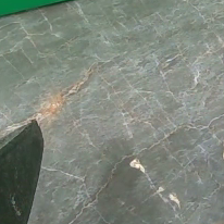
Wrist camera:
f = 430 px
Say how far point (223, 175) is from point (27, 95). In mm, please. 112
How far off is point (89, 51) from whoever took this picture? In mm, please. 249
Which is farther out, point (223, 175) or point (156, 12)? point (156, 12)
